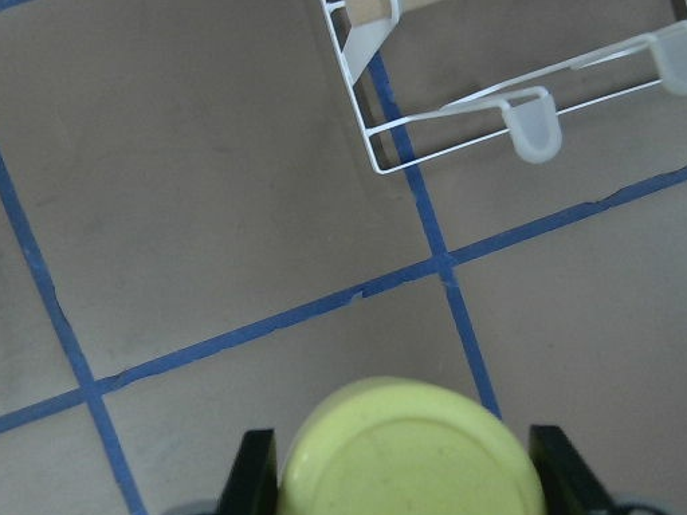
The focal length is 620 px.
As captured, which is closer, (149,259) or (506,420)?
(149,259)

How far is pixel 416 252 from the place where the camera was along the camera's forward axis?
40.6cm

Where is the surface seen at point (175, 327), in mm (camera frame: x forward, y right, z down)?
(402, -107, 45)

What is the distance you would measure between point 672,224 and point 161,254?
0.34 metres

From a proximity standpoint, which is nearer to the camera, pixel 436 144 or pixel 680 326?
pixel 436 144

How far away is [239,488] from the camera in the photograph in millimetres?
127

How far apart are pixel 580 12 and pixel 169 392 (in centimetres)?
35.9

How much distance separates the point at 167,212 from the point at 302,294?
0.10m

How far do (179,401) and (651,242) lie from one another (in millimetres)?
329

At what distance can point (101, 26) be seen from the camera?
1.233 ft

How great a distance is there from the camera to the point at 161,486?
41.4cm

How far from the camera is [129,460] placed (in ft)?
1.35

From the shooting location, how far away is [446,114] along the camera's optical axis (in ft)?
1.29

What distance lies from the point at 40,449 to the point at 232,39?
0.29 metres

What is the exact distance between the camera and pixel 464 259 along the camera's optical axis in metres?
0.41

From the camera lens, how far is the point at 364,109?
391mm

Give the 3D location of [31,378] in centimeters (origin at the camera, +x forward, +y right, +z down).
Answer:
(40.0, -19.7, 7.6)

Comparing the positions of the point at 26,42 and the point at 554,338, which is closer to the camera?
the point at 26,42

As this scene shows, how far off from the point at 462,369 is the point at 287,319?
0.12 metres

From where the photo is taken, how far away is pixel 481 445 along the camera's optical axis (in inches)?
5.42

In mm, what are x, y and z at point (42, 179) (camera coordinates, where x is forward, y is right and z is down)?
(385, -185, -48)
